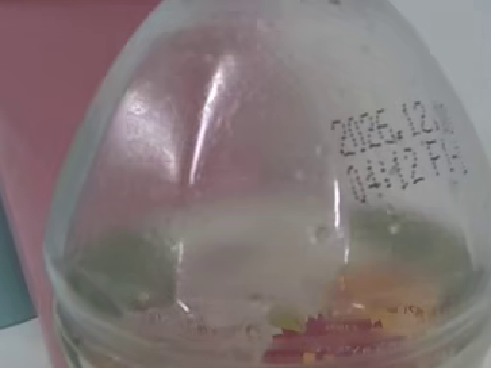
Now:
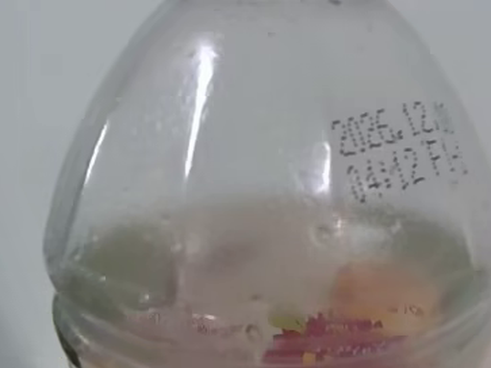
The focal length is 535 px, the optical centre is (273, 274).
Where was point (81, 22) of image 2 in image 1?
out of view
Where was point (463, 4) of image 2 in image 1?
out of view
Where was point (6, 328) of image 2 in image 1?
out of view
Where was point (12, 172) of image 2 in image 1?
out of view
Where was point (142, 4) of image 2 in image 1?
out of view
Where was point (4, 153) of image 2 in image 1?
out of view
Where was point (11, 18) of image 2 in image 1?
out of view
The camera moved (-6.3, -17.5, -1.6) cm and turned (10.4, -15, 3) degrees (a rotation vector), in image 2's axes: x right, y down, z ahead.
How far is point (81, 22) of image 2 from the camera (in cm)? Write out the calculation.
Match in image 1: out of view, so can't triangulate
Depth ≈ 52.2 cm
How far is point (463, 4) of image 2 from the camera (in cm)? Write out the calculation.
Match in image 1: out of view, so can't triangulate
Depth ≈ 30.2 cm
